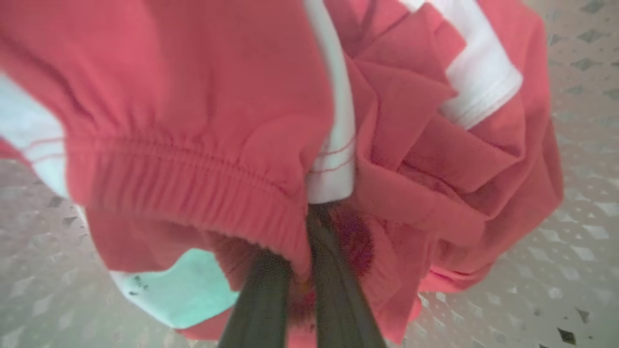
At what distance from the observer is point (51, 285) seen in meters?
0.110

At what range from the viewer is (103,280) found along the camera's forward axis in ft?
0.441

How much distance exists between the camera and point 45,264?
0.110 m

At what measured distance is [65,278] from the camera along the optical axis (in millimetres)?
117

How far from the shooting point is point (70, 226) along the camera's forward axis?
12.5 centimetres

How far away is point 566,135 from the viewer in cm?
21.7

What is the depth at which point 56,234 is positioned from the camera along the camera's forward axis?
0.118 metres

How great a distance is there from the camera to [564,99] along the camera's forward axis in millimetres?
204

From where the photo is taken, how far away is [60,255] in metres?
0.118
